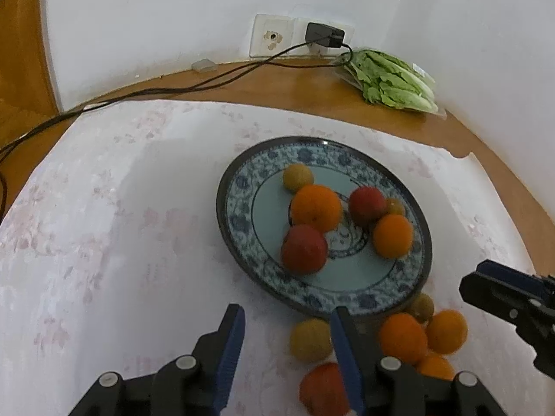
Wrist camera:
Suppose a lens blur is added that grows stronger with distance from the camera. Which of the double wall socket or the small yellow-brown fruit at (309, 338) would be more blurred? Answer in JSON.
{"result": "the double wall socket"}

If someone denied that the red fruit at (305, 246) is nearer the camera than the double wall socket, would they be right or wrong? Answer in JSON.
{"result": "wrong"}

Would it be a mistake to say the red fruit at (305, 246) is smaller than the blue-patterned plate at (372, 285)? Answer in JSON.
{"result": "no"}

With a gradient filter shading the upper part of the frame, which of the double wall socket or the small yellow-brown fruit at (309, 338) receives heavier shading? Answer in JSON.
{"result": "the double wall socket"}

